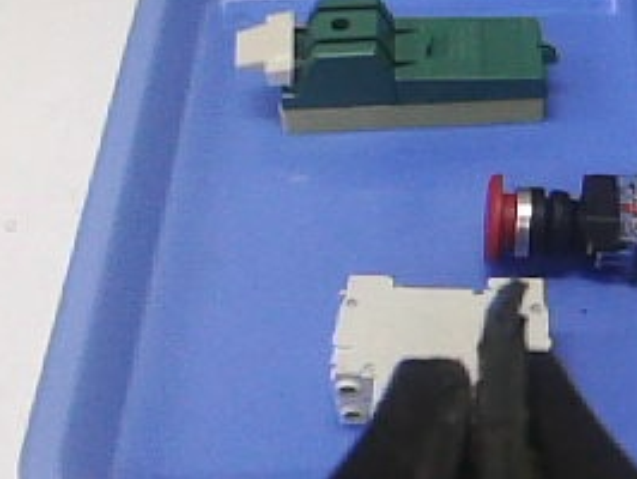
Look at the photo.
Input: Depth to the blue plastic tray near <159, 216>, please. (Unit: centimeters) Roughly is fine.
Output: Its depth is about 50 cm.
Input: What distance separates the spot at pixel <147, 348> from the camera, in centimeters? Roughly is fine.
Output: Depth: 47 cm.
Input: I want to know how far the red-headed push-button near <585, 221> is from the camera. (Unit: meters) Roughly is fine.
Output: Its depth is about 0.45 m.
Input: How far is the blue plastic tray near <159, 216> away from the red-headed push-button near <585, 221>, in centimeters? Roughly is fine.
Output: Around 18 cm, point to point.
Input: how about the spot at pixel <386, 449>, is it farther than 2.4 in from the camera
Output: Yes
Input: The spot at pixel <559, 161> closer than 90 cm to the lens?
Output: Yes
